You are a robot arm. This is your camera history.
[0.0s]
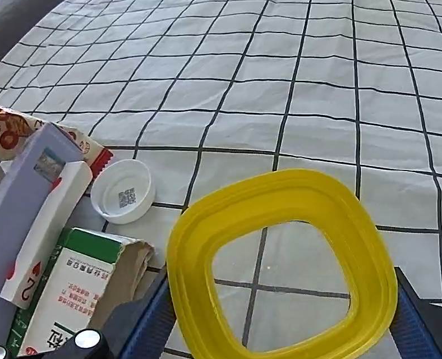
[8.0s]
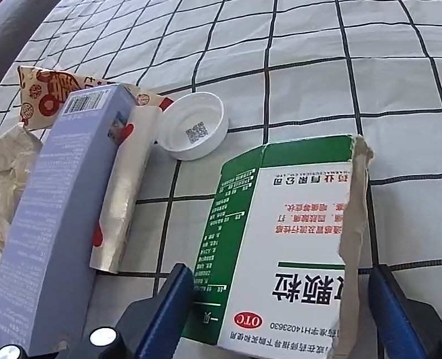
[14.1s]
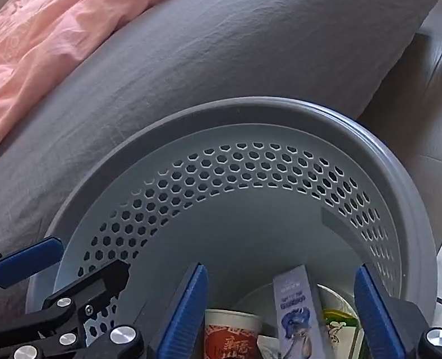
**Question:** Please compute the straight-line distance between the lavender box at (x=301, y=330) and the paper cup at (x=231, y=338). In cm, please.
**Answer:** about 8.0 centimetres

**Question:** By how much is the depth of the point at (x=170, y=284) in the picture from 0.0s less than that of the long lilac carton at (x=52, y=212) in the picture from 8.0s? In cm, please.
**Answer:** 4.3 centimetres

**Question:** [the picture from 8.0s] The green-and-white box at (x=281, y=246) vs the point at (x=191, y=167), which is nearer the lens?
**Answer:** the green-and-white box at (x=281, y=246)

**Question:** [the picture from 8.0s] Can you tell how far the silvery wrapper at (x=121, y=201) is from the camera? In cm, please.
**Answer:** about 15.9 centimetres

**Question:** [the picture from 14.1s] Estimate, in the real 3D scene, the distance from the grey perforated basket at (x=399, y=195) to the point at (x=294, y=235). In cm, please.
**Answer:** about 19.3 centimetres

